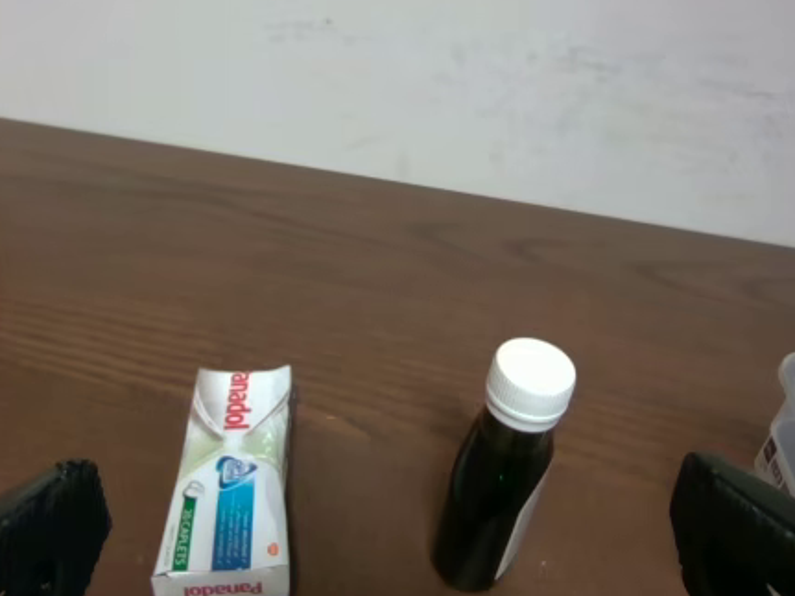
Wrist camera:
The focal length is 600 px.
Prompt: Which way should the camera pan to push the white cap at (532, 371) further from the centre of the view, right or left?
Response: left

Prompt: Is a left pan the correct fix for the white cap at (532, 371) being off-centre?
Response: no

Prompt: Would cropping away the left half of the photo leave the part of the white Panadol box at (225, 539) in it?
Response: no

